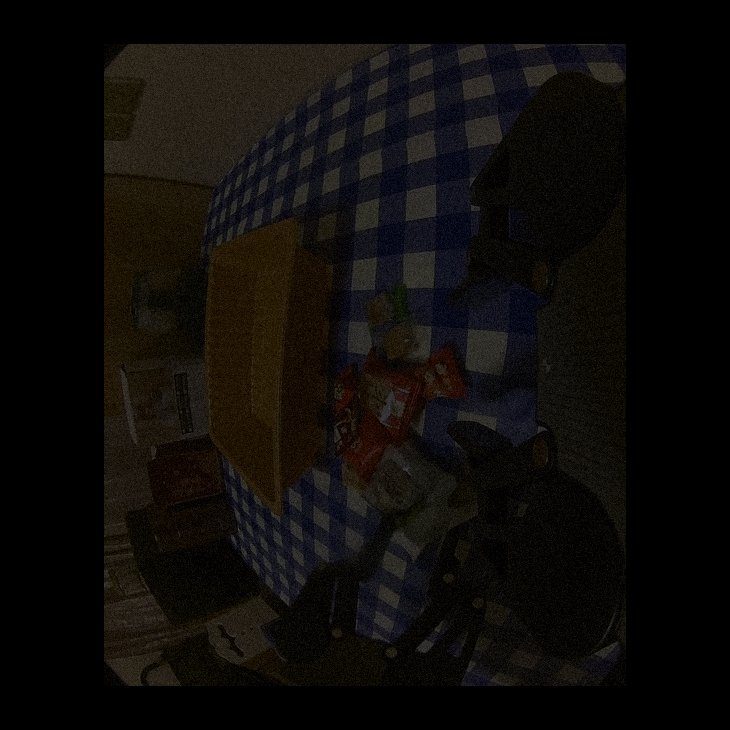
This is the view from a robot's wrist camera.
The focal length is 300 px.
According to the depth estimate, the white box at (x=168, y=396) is 41 cm from the camera.
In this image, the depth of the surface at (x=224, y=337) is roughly 36 cm.
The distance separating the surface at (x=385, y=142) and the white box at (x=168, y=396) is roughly 48 cm.
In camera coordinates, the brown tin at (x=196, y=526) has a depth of 46 cm.
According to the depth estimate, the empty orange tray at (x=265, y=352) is 37 cm from the camera.
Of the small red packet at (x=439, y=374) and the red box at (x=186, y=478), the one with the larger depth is the red box.
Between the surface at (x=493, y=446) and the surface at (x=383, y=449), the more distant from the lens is the surface at (x=383, y=449).
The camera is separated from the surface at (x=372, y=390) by 21 cm.
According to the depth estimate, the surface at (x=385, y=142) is 22 cm from the camera.
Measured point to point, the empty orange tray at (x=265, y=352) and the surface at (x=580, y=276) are 37 cm apart.
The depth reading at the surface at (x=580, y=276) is 4 cm.
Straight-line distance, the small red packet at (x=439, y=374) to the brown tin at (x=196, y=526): 59 cm.
